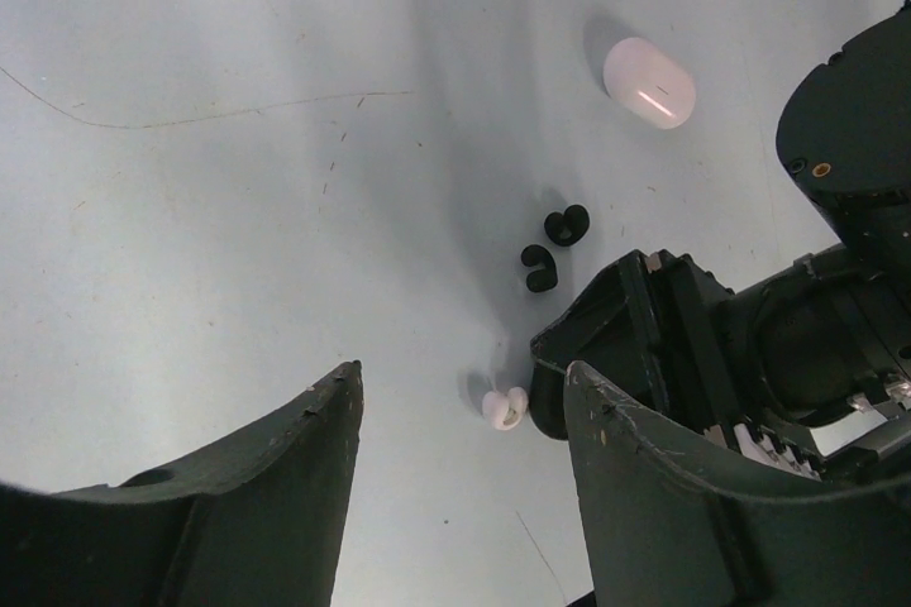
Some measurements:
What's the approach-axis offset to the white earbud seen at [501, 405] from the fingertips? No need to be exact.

about 66mm

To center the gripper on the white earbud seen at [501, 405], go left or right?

right

